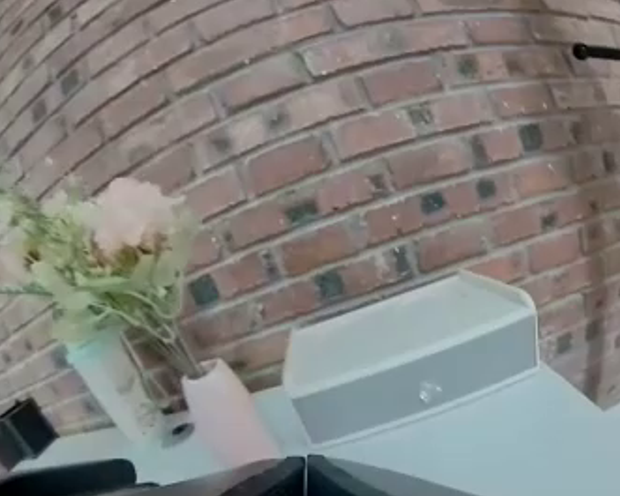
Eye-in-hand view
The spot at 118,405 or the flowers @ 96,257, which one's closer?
The flowers @ 96,257.
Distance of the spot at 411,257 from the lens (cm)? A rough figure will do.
39 cm.
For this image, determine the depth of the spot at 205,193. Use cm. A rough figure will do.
39 cm.
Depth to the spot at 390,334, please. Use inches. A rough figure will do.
11 in.
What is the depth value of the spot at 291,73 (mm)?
372 mm.
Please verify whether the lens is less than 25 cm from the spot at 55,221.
Yep.
